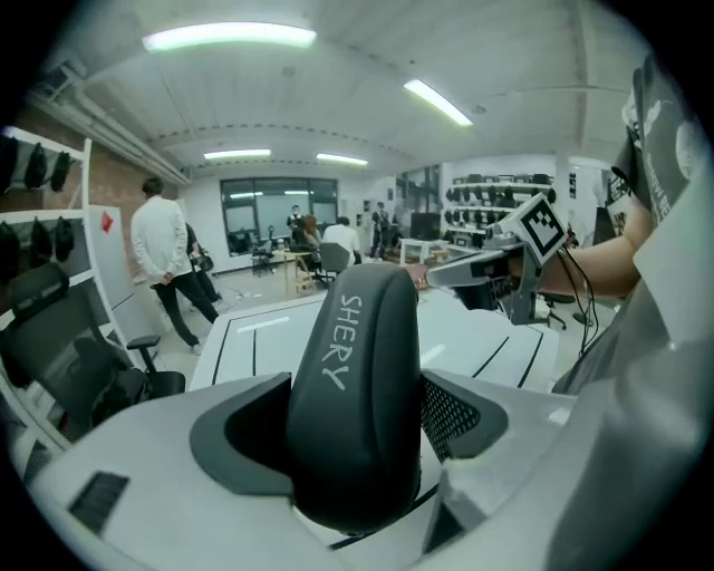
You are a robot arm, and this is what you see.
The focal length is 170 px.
Measured from the camera, the point at (412, 186) is 396 centimeters away.
Measured from the camera, the point at (310, 174) is 443 centimeters away.
Measured from the camera, the point at (288, 323) is 40 centimeters away.
Measured from the camera, the point at (213, 216) is 341 centimeters away.
Measured from the camera, the point at (254, 207) is 402 centimeters away.
Measured from the camera, the point at (411, 209) is 410 centimeters away.
Along the camera's viewing axis, the point at (464, 167) is 257 centimeters out.
The point at (254, 207) lies at a distance from the point at (411, 209) of about 426 centimeters.
